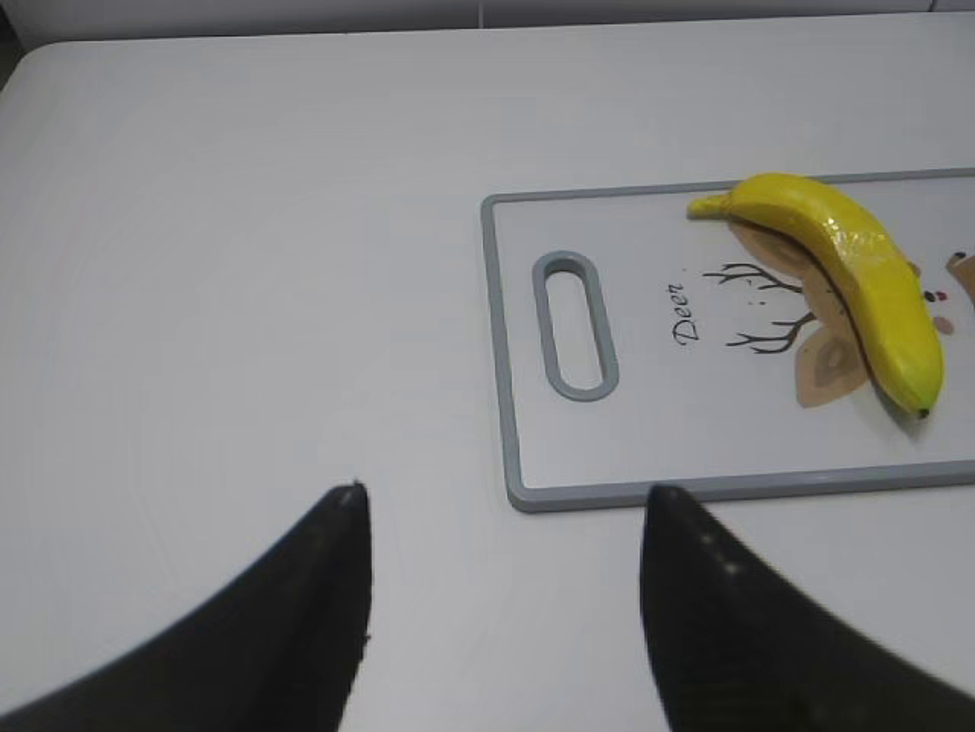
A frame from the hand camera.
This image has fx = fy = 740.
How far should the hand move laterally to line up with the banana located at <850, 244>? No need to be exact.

Right by 20 centimetres

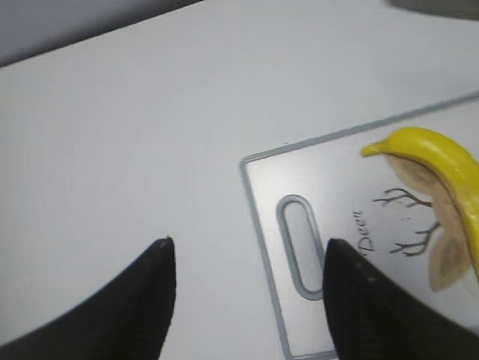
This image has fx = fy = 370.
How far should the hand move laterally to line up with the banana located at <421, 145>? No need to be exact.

Right by 18 centimetres

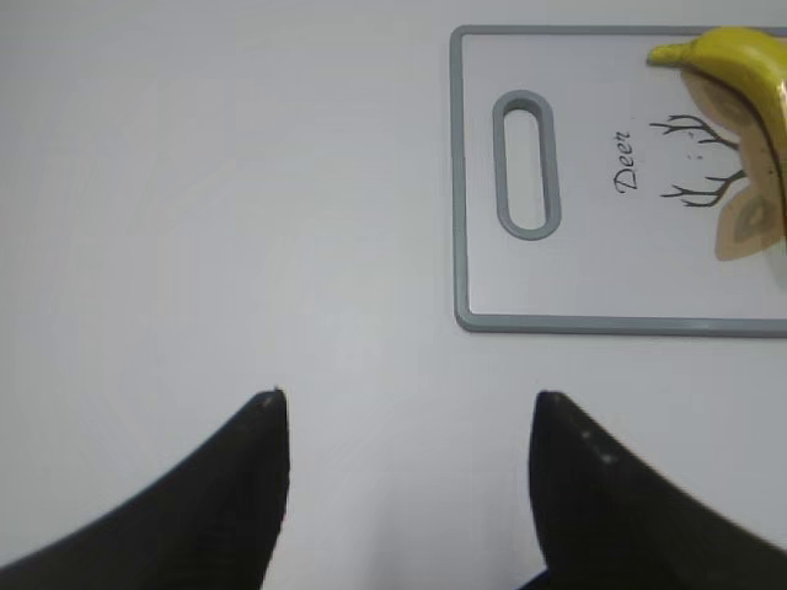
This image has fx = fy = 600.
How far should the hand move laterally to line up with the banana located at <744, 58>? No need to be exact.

Right by 22 centimetres

